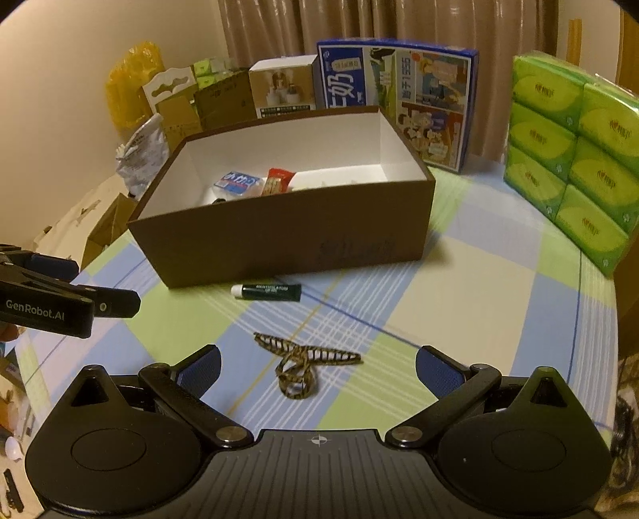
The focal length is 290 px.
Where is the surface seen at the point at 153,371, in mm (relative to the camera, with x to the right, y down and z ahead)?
(-54, 31, 84)

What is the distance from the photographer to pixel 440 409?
67 mm

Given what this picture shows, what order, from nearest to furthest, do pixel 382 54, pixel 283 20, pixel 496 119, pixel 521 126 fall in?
pixel 521 126 < pixel 382 54 < pixel 496 119 < pixel 283 20

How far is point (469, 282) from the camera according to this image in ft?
1.07

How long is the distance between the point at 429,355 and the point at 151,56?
5.828 feet

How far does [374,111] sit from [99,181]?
1.66 meters

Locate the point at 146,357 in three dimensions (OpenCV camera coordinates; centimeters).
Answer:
(-20.3, 9.7, 30.3)

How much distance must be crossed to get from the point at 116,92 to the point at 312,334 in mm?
1625

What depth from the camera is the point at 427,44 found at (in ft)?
1.15

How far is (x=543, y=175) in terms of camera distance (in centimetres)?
35.4

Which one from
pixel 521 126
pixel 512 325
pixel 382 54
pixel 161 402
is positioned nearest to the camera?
pixel 161 402

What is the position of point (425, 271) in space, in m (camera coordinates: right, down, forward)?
(0.129, -0.005, 0.346)

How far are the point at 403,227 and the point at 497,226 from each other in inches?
7.35

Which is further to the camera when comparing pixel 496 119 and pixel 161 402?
pixel 496 119

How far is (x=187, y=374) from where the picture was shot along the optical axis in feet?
0.32

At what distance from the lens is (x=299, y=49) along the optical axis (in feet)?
4.16

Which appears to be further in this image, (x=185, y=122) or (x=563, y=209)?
(x=185, y=122)

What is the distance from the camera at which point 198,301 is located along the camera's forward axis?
35.5cm

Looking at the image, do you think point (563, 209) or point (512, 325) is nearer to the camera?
point (512, 325)

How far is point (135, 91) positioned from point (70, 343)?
139.8cm

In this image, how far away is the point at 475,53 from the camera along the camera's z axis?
0.32 meters

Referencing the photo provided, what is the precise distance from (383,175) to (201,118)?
36.89 inches

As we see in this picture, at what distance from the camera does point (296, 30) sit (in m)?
1.18
